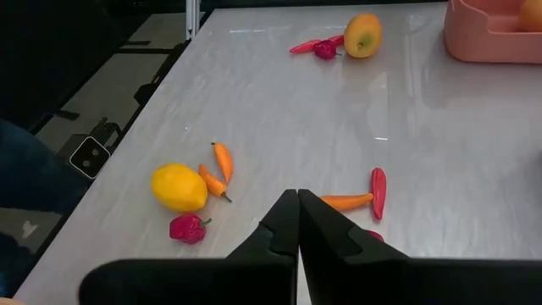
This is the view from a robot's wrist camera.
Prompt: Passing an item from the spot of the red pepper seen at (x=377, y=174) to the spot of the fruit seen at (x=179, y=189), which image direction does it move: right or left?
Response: Left.

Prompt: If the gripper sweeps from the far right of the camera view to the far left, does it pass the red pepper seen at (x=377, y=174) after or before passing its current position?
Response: Before.

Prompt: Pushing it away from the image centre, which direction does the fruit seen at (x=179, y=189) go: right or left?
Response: Left.

